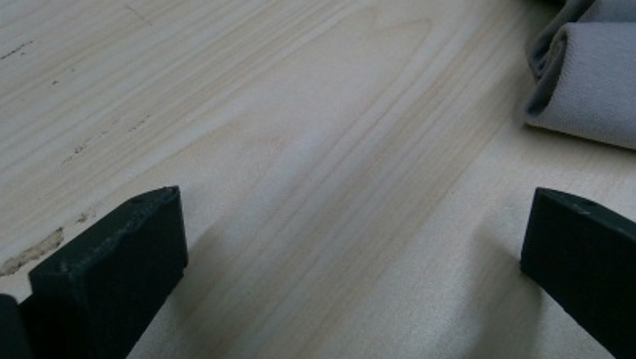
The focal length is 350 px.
Find the depth of the cloth at (608, 88). I need it in cm.
Answer:
10.5cm
Distance from camera to pixel (51, 205): does it exceed 5cm?
Answer:
Yes
How far away from the viewer does pixel (385, 238) sit? I need it in cm.
Answer:
10.3cm
